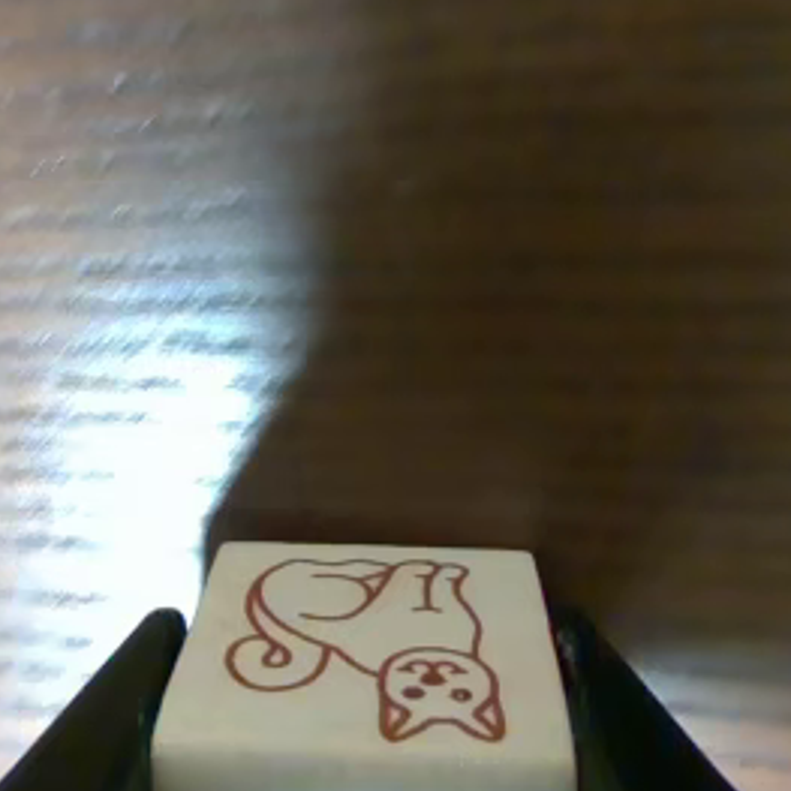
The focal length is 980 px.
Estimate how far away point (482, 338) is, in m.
0.088
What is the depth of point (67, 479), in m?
0.100
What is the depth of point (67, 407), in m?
0.097
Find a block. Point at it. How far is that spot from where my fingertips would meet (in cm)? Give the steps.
Where the fingertips would meet: at (344, 691), depth ~ 9.5 cm
Block: at (365, 756), depth ~ 7.0 cm
Forward = object depth - fingertip depth = 7.0 - 9.5 = -2.5 cm
Right of the fingertips ~ 0.2 cm
Down from the fingertips ~ -0.5 cm
Straight-line distance = sqrt(forward**2 + right**2 + down**2) = sqrt((-2.5)**2 + 0.2**2 + (-0.5)**2) = 2.6 cm
